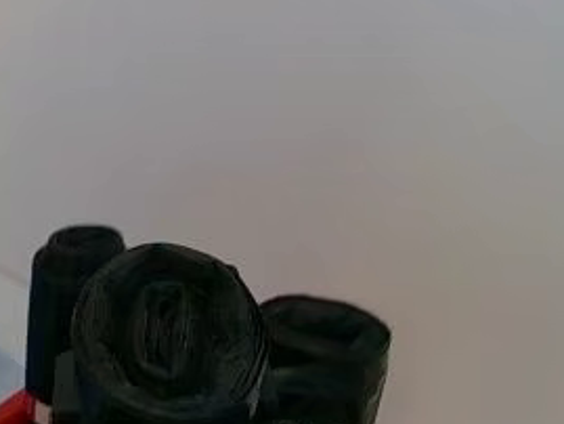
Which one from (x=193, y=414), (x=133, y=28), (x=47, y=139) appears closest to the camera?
(x=193, y=414)

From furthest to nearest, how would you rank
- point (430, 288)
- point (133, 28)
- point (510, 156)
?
point (133, 28) → point (430, 288) → point (510, 156)

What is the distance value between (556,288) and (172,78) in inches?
8.61

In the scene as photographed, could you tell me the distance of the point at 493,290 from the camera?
415 millimetres

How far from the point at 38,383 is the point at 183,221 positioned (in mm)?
183

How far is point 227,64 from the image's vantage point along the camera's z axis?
1.439 ft

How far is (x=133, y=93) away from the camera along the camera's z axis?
0.473 meters

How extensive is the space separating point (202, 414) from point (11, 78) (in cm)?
42.2

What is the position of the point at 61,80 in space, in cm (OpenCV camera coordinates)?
(-13.6, -8.1, 49.5)

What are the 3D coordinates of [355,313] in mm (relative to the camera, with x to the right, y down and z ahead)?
(24, 34, 293)

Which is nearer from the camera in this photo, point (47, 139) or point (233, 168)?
point (233, 168)

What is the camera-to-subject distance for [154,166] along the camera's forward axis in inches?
19.02

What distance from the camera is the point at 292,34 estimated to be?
1.368ft

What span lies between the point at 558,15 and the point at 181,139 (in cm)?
20.7

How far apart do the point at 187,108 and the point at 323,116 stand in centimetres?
8.2

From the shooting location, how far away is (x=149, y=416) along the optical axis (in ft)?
0.459

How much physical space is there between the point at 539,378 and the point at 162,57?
249 millimetres

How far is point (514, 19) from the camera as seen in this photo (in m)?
0.368

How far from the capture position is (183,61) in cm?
45.0

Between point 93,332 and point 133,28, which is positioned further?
point 133,28

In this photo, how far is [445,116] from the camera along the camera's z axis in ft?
1.301

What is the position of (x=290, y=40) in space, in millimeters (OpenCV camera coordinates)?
(4, -87, 418)

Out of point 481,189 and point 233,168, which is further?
point 233,168
